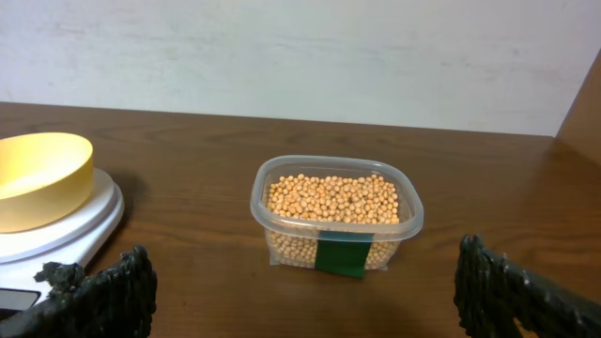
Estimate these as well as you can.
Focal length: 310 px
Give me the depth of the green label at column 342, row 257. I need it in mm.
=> 281 millimetres
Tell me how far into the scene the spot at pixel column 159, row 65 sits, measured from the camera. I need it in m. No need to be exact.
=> 0.56 metres
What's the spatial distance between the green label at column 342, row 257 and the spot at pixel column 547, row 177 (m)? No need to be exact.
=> 0.40 metres
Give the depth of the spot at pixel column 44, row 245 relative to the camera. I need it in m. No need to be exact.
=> 0.26 metres
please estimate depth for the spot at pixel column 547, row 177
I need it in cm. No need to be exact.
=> 47 centimetres
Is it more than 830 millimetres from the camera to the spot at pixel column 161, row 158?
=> No
